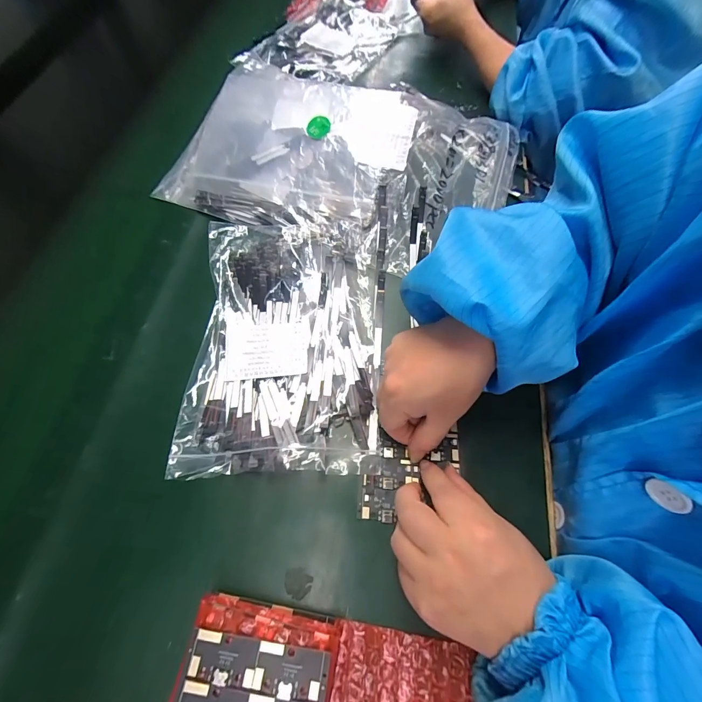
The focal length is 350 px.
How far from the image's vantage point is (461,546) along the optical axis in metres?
0.201

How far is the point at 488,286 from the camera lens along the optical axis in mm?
202

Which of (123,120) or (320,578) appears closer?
(320,578)

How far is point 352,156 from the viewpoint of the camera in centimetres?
34.9

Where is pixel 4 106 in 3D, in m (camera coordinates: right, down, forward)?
(-0.969, -0.684, 0.983)

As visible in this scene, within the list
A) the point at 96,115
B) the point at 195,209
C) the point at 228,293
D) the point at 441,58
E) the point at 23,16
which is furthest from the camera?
the point at 96,115

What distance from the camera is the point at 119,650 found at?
21.9cm

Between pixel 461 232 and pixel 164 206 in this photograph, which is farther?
pixel 164 206

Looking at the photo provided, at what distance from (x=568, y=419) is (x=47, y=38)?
158.3 cm

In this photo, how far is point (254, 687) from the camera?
0.620 feet

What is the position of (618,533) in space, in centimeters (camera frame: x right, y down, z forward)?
(16.4, 11.2, 21.5)

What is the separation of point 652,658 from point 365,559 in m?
0.151

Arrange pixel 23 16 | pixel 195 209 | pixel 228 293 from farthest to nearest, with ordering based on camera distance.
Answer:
pixel 23 16, pixel 195 209, pixel 228 293

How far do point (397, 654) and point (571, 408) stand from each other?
19.6 cm

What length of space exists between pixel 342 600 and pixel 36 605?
20.0cm

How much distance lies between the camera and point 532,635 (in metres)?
0.179

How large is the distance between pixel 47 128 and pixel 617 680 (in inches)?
63.90

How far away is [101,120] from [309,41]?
108.4 centimetres

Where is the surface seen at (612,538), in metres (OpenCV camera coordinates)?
(0.162, 0.116, 0.217)

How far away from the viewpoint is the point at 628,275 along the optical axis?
8.32 inches

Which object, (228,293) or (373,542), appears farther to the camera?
(228,293)

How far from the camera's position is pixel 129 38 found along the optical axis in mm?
1153

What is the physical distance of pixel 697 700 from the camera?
0.497 feet
